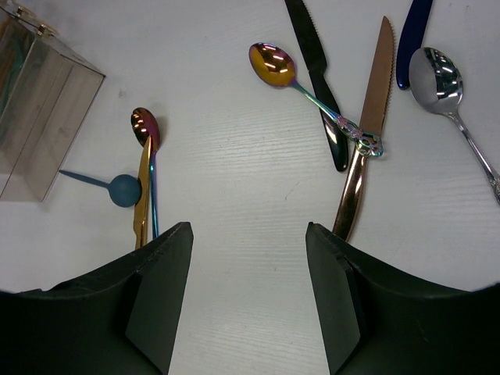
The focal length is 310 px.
Q1. which way should the copper knife near (376, 98) move sideways to be horizontally centered in the image? one word please.
A1. Left

Q2. Please determine whether the black knife near (316, 70) is within 11 cm of the gripper's fingertips in straight-line distance.
A2. No

Q3. Getting the rainbow spoon near (273, 65) to the copper knife near (376, 98) means moving it which way on screen, right or left?
A3. Right

Q4. Does pushing the gripper 8 cm ahead make its fingertips overshoot the copper knife near (376, 98)?
A4. No

